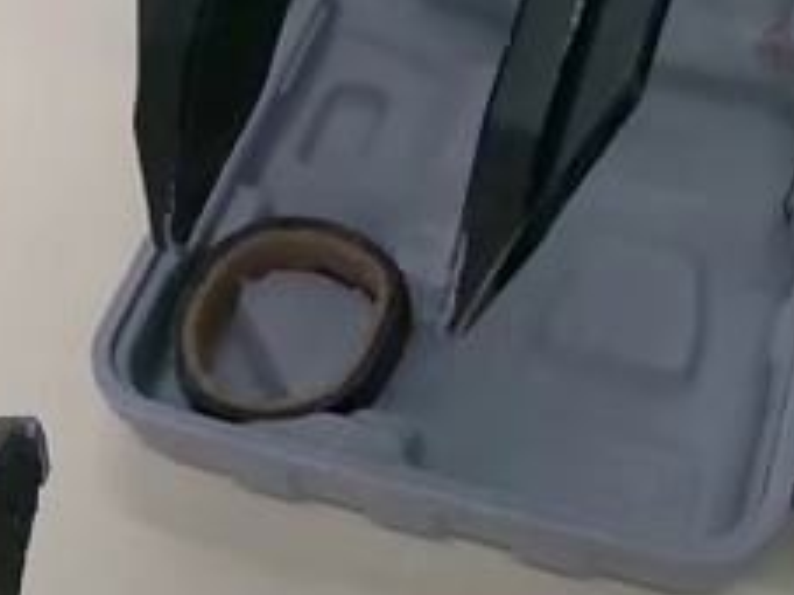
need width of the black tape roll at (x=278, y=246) Roughly 4.1 centimeters.
